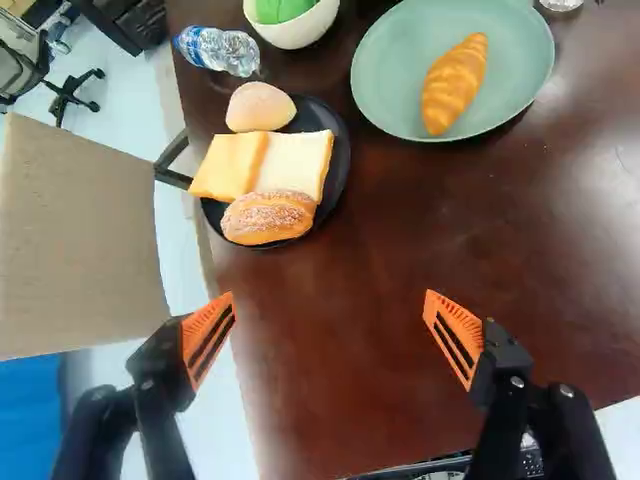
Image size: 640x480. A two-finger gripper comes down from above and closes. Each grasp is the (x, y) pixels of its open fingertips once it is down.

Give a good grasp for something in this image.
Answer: [[418, 83], [486, 89]]

